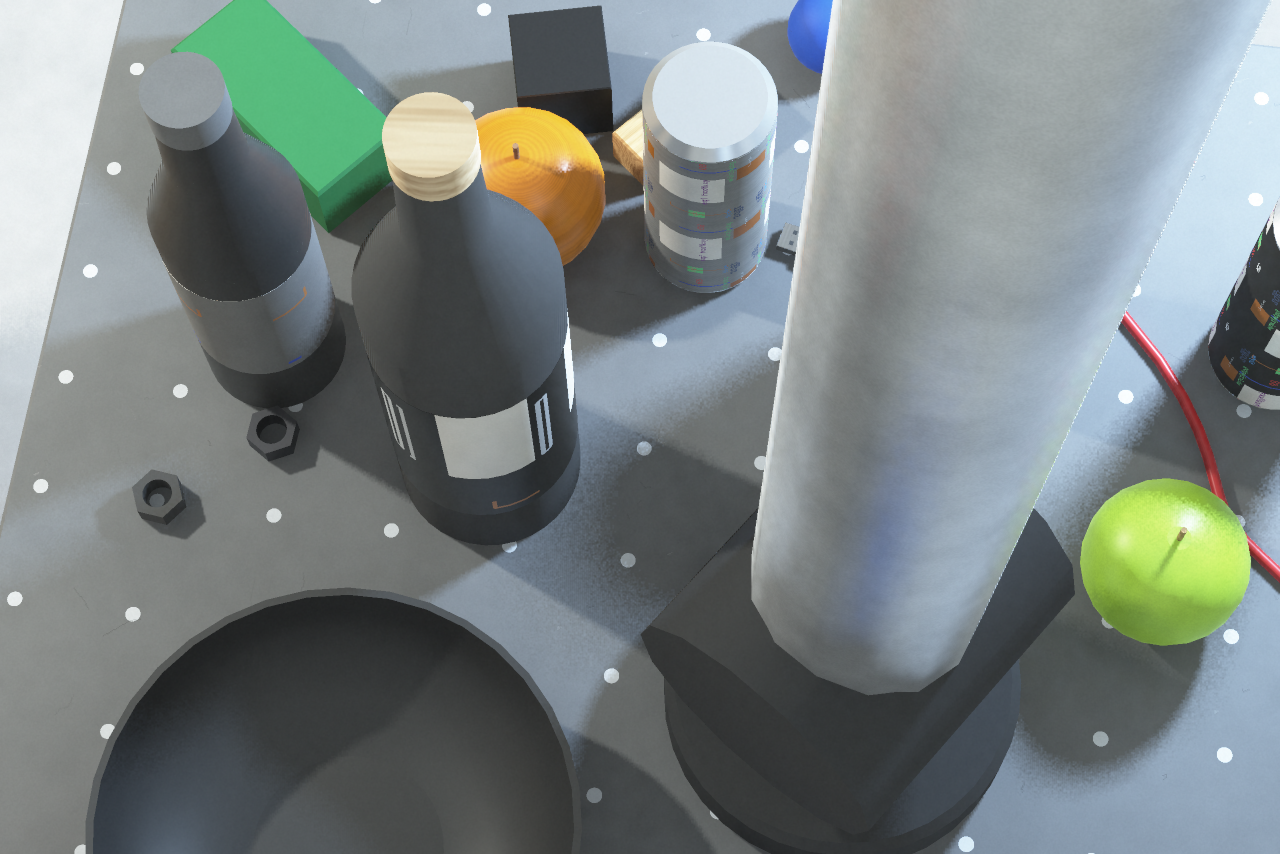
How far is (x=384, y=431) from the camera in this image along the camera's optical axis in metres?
1.09

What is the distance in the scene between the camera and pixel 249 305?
0.99 m

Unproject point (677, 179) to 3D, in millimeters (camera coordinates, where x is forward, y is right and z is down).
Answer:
(1010, 15, -98)

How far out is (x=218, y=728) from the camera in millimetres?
1028

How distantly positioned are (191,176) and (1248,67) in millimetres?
496

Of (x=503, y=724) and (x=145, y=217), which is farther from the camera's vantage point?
(x=145, y=217)

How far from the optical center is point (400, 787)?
103.2 cm

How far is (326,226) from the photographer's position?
1115mm

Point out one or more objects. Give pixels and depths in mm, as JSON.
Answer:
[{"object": "block", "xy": [297, 106], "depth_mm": 1101}, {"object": "can", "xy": [708, 165], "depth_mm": 991}]

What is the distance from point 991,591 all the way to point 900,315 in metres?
0.25

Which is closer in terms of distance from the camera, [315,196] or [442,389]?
[442,389]

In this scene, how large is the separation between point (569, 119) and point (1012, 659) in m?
0.34

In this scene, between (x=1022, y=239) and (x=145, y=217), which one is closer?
(x=1022, y=239)

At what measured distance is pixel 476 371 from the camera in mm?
895

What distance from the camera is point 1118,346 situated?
1100 mm

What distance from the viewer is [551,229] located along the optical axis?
1.06 m

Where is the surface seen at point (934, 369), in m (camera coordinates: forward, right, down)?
(0.595, 0.069, -0.013)

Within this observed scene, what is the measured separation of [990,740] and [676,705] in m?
0.12
